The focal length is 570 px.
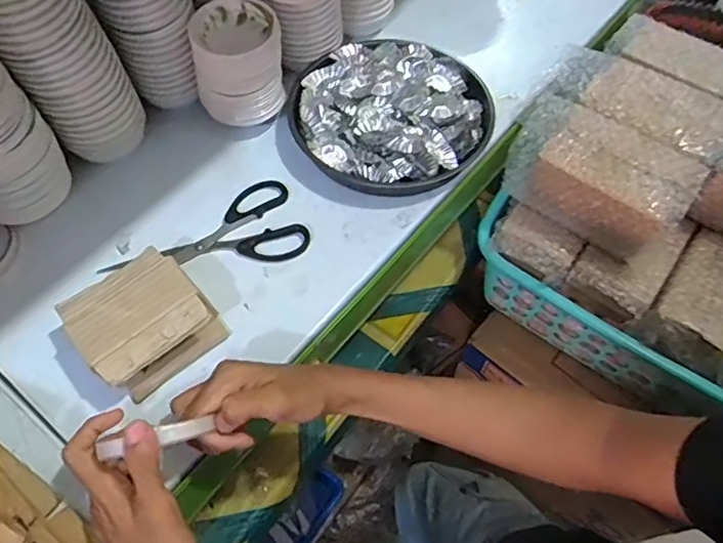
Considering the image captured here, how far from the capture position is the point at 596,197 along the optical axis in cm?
54.8

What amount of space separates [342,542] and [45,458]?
2.699ft

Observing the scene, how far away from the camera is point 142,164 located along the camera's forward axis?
2.004ft

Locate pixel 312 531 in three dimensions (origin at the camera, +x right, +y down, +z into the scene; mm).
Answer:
(-74, 396, 872)

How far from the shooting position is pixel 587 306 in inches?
24.07

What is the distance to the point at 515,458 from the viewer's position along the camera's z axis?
0.446 metres

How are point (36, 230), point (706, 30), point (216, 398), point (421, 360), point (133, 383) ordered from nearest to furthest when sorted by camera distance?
point (216, 398) < point (133, 383) < point (36, 230) < point (706, 30) < point (421, 360)

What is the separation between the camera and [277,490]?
570 mm

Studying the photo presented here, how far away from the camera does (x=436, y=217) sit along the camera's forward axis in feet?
1.896

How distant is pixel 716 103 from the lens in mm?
578

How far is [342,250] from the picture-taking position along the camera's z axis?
0.559 metres

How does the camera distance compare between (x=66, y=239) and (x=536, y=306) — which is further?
(x=536, y=306)

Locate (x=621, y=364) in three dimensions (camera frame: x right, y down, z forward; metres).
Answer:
(0.295, 0.105, 0.650)

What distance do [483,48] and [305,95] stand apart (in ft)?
1.165

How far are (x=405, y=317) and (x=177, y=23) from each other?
389 mm

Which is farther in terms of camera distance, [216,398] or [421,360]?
[421,360]

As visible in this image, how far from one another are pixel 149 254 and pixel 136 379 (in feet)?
0.352

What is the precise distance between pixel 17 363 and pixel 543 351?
1.918ft

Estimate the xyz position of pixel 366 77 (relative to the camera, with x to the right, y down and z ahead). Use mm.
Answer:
(5, -212, 625)

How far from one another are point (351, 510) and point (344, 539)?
82mm

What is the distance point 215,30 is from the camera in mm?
585

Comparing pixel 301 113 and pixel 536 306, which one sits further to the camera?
pixel 536 306

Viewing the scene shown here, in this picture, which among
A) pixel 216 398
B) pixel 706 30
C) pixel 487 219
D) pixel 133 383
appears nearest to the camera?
pixel 216 398
